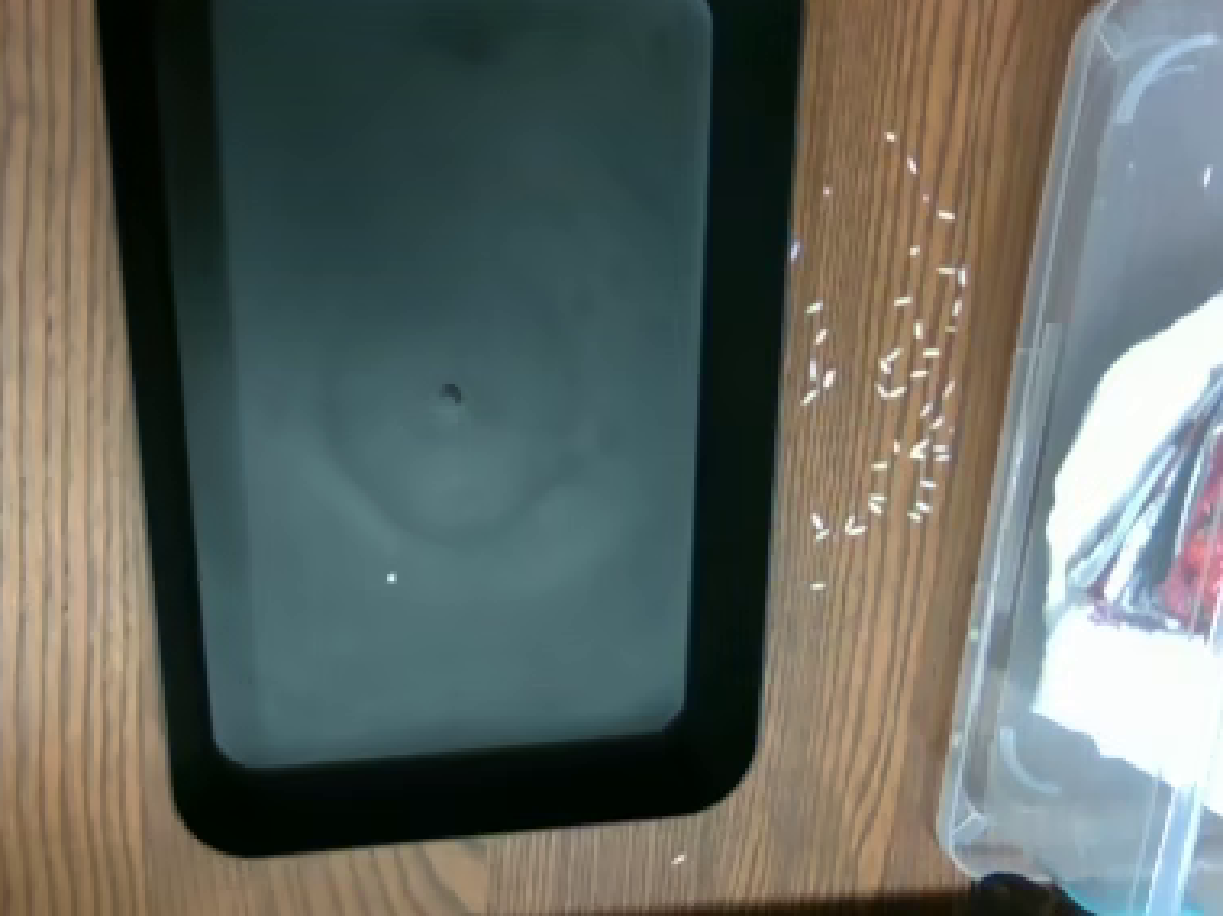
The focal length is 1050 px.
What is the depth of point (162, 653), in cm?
33.5
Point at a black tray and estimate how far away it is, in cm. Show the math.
Pixel: (450, 156)
Edges: (137, 408), (776, 408)
Size in the image = 776 − 137 = 639 px
Real size ≈ 20.7 cm
Distance from the camera = focal length × real size ÷ size in the image = 1050 × 20.7 ÷ 639 = 34.0 cm
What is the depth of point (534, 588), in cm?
35.6
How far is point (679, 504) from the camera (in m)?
0.358
